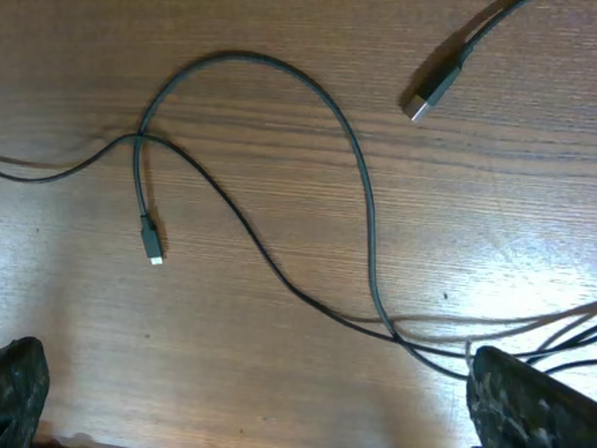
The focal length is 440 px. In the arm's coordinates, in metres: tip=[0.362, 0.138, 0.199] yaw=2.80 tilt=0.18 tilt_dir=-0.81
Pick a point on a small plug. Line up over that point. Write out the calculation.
Small plug: pixel (437, 81)
Going straight down, the gripper lands at: (314, 152)
Error right in the image ≈ 0.069 m
Error up in the image ≈ 0.048 m
Image right, in the arm's axes = (cos(yaw), sin(yaw)) = (cos(2.80), sin(2.80)) = (-0.942, 0.335)
Image up, in the arm's axes = (-sin(yaw), cos(yaw)) = (-0.335, -0.942)
Move = error right × image right + error up × image up = 0.069 × (-0.942, 0.335) + 0.048 × (-0.335, -0.942) = (-0.081, -0.022) m
Target = tip + move = (0.362, 0.138) + (-0.081, -0.022) = (0.281, 0.116) m
Length of the move = √((-0.081)² + (-0.022)²) = 0.084 m
Lined up before the move (within 0.02 m)? 0.084 ≥ 0.02, so no
